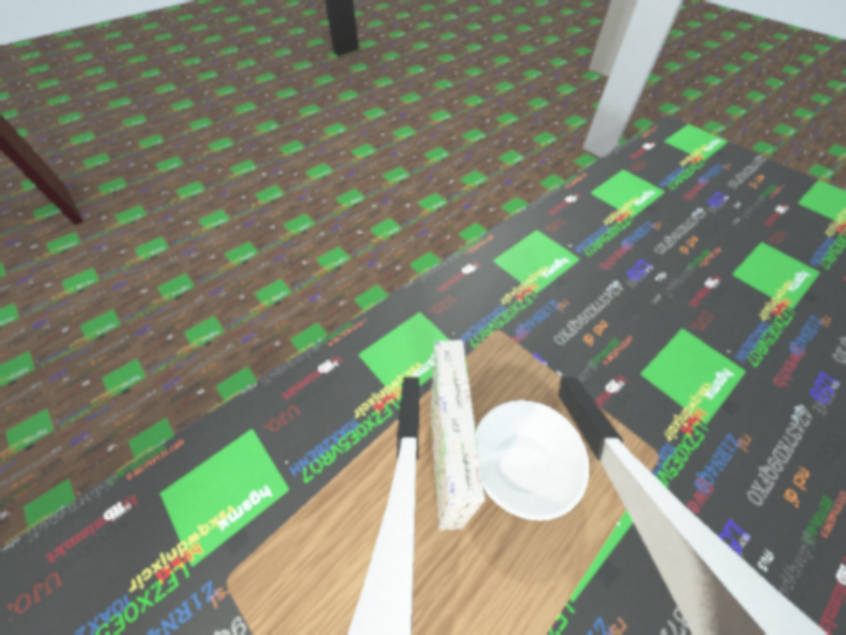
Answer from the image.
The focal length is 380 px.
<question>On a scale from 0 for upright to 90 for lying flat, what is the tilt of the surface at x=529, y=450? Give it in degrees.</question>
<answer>90</answer>
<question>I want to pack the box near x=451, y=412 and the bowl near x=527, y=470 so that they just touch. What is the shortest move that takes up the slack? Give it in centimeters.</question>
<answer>1.7</answer>
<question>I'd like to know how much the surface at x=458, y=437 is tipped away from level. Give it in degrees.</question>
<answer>0</answer>
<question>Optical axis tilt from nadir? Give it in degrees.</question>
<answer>34</answer>
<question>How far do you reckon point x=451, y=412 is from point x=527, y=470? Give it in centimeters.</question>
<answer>20.9</answer>
